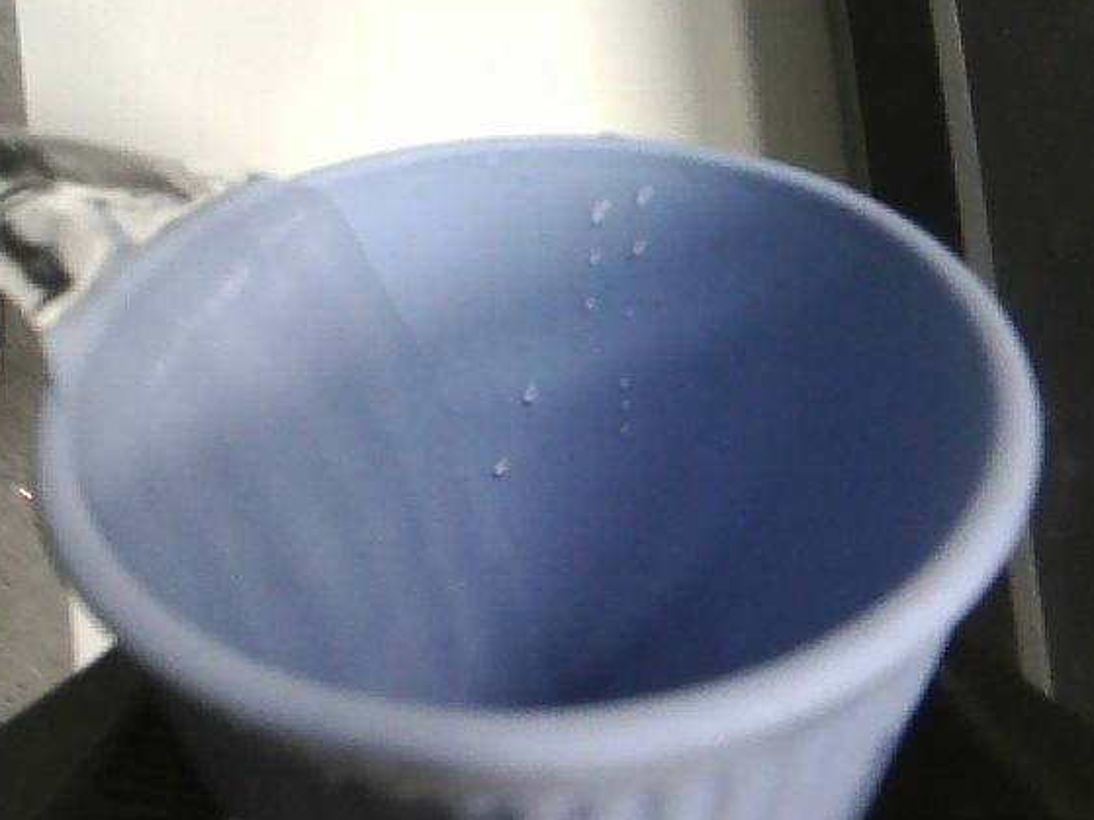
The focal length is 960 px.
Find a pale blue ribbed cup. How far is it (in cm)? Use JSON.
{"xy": [570, 543], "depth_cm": 12.9}
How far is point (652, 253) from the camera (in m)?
0.112
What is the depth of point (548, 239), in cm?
11.6
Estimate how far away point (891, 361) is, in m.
0.095
